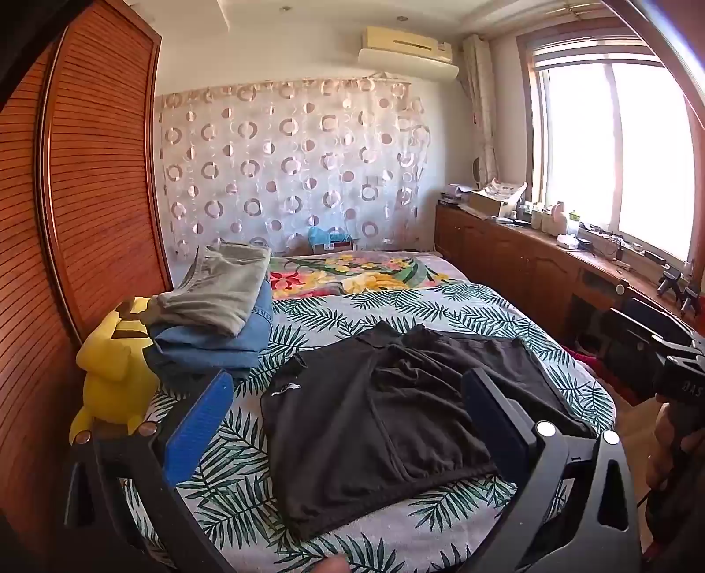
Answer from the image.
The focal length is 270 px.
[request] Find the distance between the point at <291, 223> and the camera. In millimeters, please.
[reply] Its depth is about 2086 millimeters.
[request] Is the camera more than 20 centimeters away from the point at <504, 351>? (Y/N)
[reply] Y
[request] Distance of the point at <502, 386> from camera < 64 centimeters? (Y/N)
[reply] Y
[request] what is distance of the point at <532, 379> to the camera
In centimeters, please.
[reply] Maybe 32.0 centimeters.
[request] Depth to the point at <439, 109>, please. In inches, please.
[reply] The point at <439, 109> sits about 72.8 inches away.
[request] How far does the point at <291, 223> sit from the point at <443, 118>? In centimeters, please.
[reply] Roughly 160.7 centimeters.
